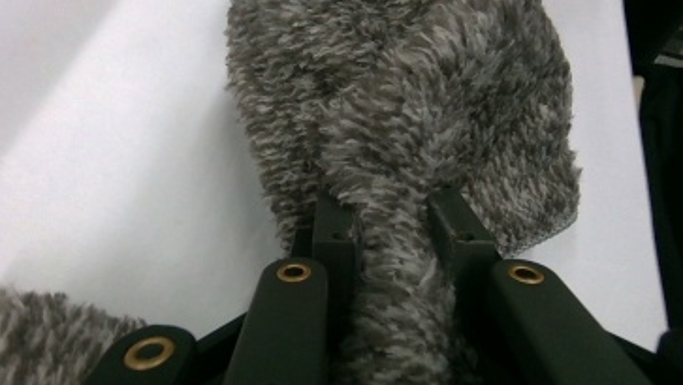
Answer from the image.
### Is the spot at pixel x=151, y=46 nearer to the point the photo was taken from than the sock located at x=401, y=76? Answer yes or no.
No.

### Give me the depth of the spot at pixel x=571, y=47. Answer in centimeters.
Its depth is about 18.6cm.

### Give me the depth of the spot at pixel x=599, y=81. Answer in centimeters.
Estimated at 18.0cm.

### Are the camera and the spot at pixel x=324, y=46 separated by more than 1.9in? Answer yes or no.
Yes.

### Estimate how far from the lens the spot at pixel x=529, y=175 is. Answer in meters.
Estimated at 0.110m.

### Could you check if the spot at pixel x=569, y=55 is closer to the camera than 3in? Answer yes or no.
No.

